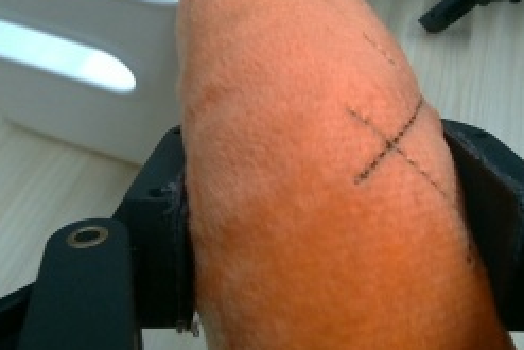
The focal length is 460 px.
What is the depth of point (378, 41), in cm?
8.8
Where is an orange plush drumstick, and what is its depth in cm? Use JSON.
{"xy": [312, 189], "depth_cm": 6.8}
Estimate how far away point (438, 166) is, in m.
0.079
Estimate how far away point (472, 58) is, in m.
0.363
